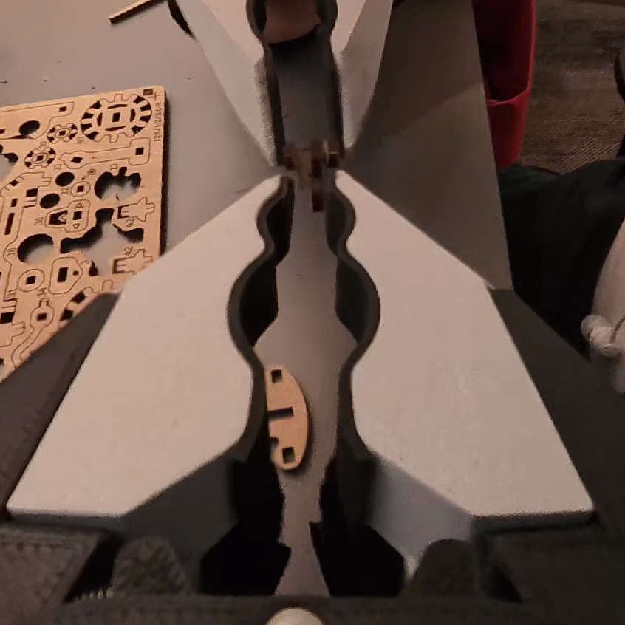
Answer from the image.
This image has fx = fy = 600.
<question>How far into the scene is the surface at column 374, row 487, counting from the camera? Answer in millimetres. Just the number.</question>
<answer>74</answer>
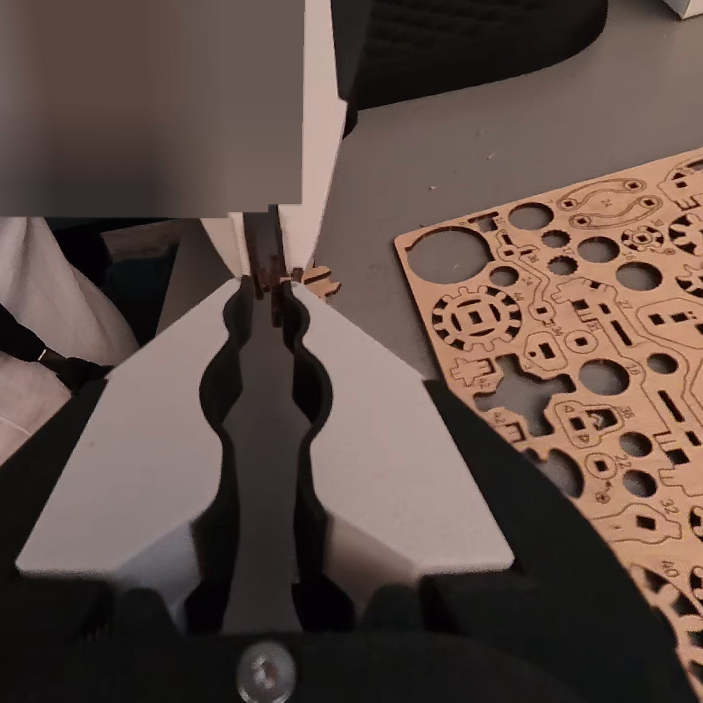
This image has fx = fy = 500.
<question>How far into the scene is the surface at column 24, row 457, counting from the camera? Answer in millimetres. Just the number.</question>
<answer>73</answer>
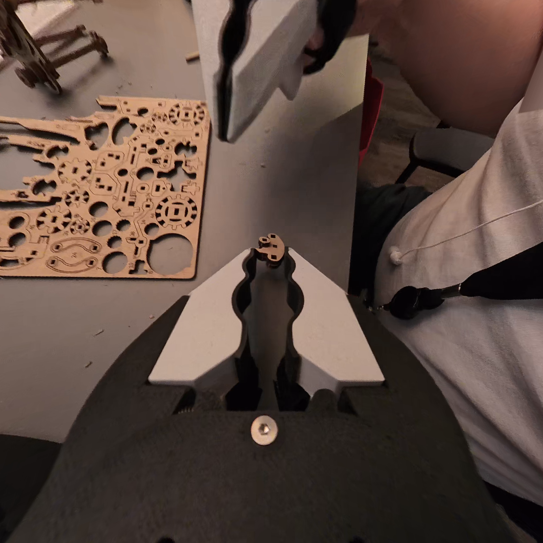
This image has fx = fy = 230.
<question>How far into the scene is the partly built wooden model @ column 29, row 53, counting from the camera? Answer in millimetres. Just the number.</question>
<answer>178</answer>
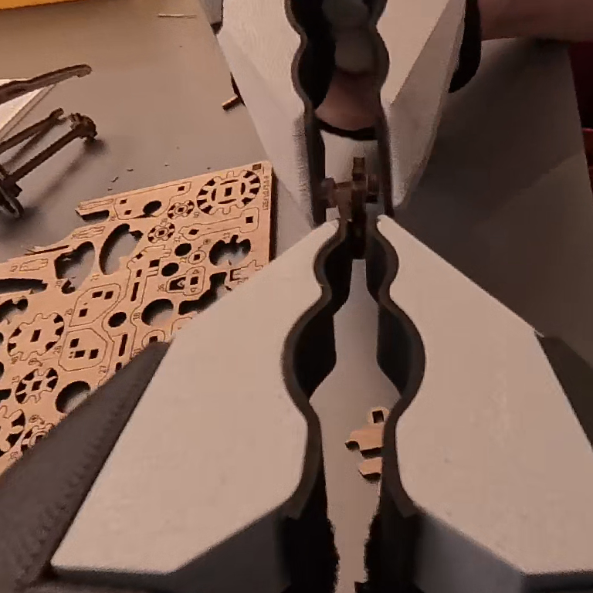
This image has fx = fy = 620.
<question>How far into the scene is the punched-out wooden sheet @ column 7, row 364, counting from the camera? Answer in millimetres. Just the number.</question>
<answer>254</answer>
